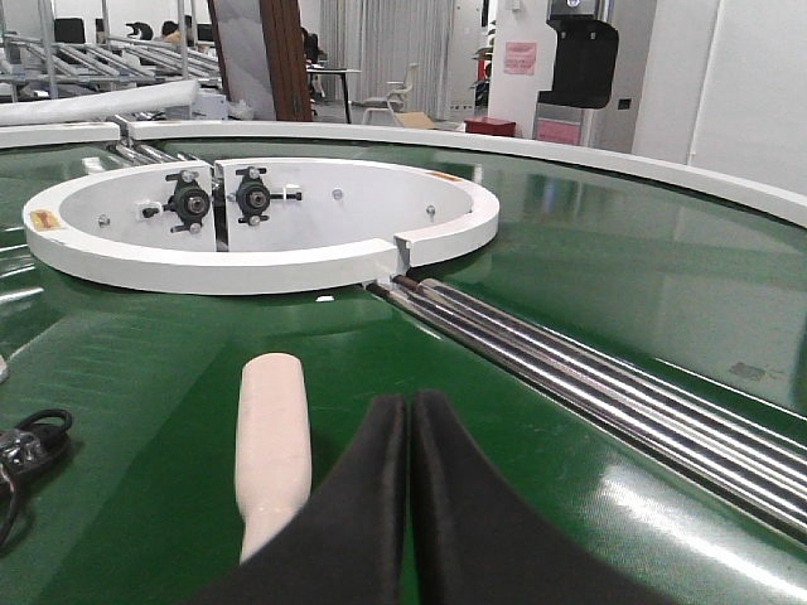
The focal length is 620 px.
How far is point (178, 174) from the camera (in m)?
1.052
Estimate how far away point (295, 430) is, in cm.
33.7
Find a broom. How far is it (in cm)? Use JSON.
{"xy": [272, 443], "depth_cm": 32.4}
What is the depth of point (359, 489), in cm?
8.2
